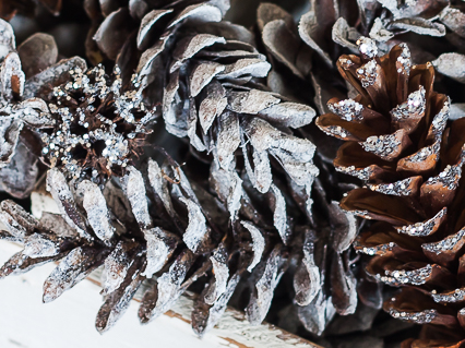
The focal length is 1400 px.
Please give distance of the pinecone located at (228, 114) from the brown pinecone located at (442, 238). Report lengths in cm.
~6.6 centimeters.

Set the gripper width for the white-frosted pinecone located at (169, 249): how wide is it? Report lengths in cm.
~4.0 centimeters.

